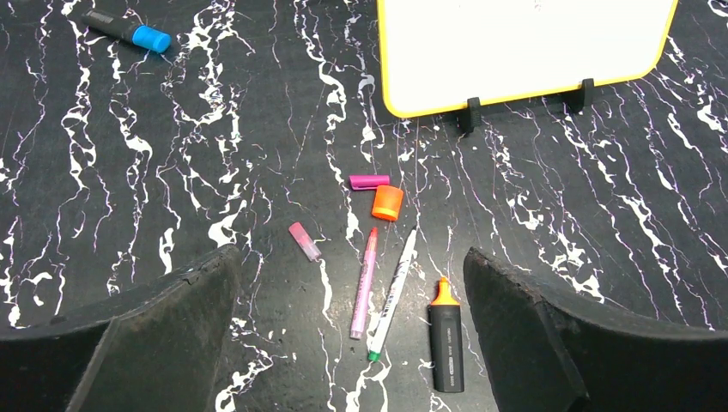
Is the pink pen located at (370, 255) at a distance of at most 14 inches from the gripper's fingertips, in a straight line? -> Yes.
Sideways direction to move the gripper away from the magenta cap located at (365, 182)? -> Left.
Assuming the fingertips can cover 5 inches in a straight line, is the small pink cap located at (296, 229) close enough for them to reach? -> No.
